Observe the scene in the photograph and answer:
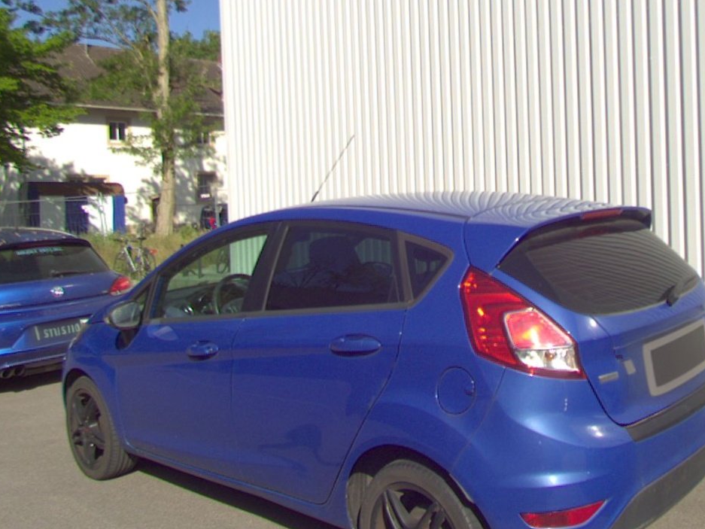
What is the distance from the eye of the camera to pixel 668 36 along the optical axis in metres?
6.29

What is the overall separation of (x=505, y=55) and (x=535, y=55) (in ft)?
1.08

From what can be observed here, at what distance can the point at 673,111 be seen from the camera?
631 cm

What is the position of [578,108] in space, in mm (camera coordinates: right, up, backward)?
(2206, 1466, -7044)

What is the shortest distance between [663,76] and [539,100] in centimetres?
135

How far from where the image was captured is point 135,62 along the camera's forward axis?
1141 inches

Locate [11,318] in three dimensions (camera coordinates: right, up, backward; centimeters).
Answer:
(-269, -40, -632)

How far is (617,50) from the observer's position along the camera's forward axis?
668 cm

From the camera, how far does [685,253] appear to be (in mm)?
2624

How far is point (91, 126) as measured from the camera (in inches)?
1716

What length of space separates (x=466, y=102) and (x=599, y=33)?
1700 millimetres

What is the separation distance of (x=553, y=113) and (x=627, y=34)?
40.7 inches

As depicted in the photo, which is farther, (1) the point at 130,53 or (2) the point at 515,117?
(1) the point at 130,53

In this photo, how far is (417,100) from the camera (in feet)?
28.2

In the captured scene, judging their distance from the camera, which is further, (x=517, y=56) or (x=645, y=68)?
(x=517, y=56)

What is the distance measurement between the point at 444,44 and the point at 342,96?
1.80 meters

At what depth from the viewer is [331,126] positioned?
9728 millimetres

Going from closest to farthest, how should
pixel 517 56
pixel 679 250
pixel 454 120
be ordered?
pixel 679 250 < pixel 517 56 < pixel 454 120

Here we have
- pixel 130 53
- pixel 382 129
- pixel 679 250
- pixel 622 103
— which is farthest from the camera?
pixel 130 53

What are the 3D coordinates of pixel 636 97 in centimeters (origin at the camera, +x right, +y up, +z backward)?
(262, 149, -660)

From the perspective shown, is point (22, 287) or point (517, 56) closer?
point (22, 287)

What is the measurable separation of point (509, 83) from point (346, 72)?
2573 millimetres

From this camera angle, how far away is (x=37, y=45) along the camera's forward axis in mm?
25451
